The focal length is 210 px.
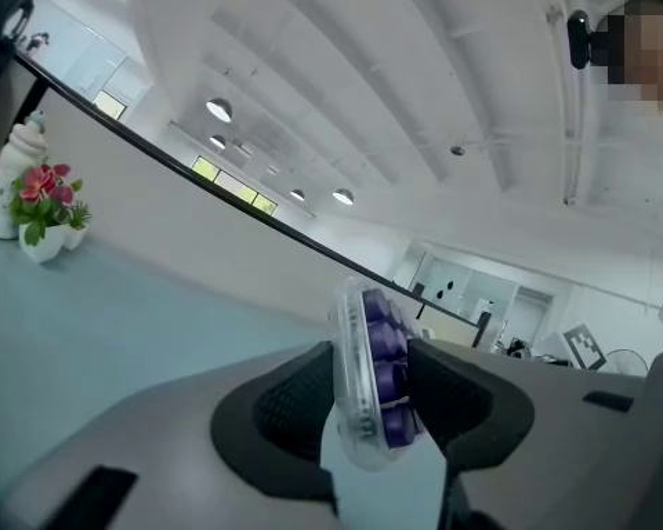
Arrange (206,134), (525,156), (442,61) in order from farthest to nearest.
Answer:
(206,134)
(525,156)
(442,61)

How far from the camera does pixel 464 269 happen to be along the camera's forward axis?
468.9 cm

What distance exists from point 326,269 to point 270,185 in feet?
20.081

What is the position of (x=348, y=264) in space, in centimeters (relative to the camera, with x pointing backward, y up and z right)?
(-83.5, 0.2, 6.8)

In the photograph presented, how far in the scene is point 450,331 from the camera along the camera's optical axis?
1661 mm

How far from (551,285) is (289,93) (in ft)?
22.576

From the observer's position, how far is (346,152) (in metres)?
4.708

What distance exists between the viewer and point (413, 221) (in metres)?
4.334

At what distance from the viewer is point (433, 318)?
138.7 cm

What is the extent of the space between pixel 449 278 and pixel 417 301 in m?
4.517

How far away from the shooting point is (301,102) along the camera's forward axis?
11.893 feet

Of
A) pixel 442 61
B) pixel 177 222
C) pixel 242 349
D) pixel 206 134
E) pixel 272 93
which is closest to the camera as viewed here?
pixel 242 349

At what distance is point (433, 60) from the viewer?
1.623m

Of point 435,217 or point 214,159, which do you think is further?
point 214,159

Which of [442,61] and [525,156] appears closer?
[442,61]

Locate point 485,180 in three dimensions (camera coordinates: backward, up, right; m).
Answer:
(-3.022, 1.560, 2.842)

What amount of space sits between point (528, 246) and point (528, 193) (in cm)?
98.9

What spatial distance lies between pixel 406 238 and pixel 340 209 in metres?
2.664

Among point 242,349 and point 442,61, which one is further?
point 442,61

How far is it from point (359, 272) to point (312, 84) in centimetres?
420.2

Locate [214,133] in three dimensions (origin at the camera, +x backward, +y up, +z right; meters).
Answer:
(-4.991, 3.582, -3.450)

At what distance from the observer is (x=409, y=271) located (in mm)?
5379

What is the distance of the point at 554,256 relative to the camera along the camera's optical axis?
6.788 feet
